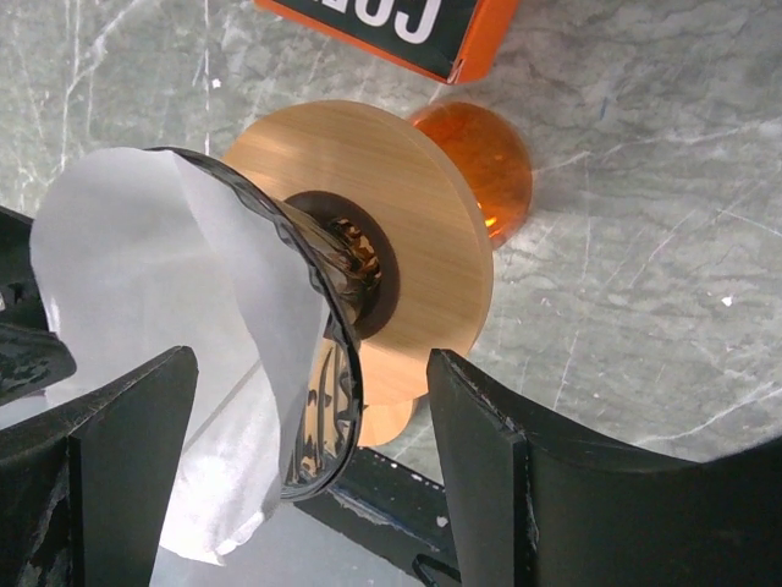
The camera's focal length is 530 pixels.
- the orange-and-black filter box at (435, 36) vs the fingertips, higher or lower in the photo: higher
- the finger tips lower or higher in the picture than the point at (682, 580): higher
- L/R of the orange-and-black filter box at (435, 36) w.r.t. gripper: right
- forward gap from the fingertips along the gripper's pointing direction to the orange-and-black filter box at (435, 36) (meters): 0.15
